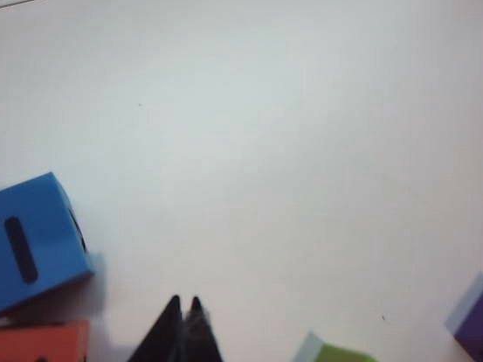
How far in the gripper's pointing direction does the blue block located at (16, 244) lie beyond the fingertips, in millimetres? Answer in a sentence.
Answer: Counting only the direction the gripper points, the blue block located at (16, 244) is ahead of the jaw tips by 72 millimetres.
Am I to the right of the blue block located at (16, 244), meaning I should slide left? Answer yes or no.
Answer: yes
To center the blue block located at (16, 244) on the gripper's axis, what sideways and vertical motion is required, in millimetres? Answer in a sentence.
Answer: The in-plane displacement from the gripper axis to the blue block located at (16, 244) amounts to 85 millimetres left and 44 millimetres down.
